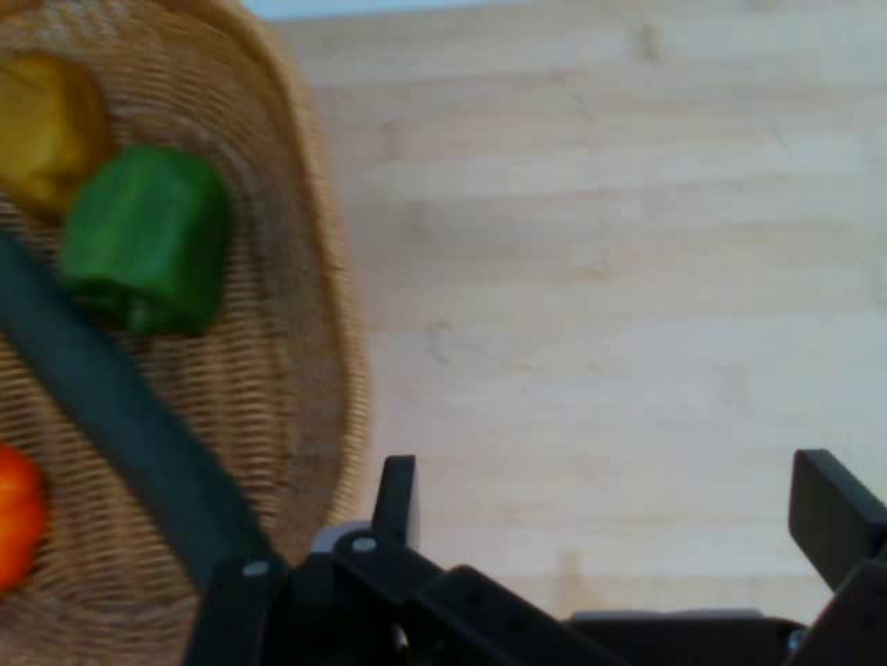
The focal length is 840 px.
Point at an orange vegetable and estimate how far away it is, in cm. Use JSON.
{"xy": [22, 507], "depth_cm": 37.3}
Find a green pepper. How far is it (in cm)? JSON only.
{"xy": [148, 229], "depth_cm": 37.5}
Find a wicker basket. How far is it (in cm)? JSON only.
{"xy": [269, 387], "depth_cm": 41.5}
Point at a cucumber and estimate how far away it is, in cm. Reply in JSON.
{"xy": [191, 498], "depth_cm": 34.0}
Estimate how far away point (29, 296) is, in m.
0.390
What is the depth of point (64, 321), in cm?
38.4
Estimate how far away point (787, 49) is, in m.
0.442
